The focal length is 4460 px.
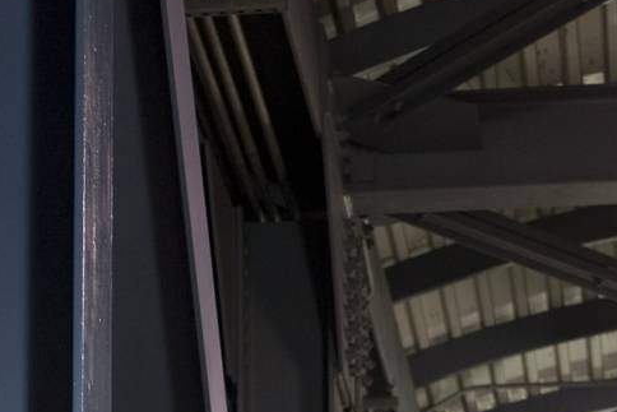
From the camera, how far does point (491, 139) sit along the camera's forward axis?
2016cm

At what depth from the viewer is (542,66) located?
22319mm

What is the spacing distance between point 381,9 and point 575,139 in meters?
1.15

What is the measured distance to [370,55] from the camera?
65.4 feet

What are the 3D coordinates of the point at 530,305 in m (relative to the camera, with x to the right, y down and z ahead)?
(1.43, 0.64, 28.62)

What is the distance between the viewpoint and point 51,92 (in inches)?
312

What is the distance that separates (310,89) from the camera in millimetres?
18023

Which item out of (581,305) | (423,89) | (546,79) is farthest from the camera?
(581,305)

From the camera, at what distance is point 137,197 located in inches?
392

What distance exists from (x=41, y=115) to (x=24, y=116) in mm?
29

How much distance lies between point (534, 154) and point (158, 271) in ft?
32.4

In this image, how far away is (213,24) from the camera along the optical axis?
16703 mm

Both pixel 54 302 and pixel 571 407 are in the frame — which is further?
pixel 571 407

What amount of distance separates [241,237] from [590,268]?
2687 mm

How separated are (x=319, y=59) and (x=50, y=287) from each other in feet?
37.5

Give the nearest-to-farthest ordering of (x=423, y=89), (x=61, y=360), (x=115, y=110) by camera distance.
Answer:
1. (x=61, y=360)
2. (x=115, y=110)
3. (x=423, y=89)

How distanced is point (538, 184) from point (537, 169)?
8cm

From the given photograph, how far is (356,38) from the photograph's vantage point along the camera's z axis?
20.0m

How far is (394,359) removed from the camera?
1031 inches

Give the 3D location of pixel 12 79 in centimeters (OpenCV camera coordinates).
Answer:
(-53, -22, 794)

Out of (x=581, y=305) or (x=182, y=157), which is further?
(x=581, y=305)

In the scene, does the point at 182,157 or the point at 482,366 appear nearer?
the point at 182,157

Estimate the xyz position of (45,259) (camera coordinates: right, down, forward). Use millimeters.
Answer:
(-451, 92, 7661)
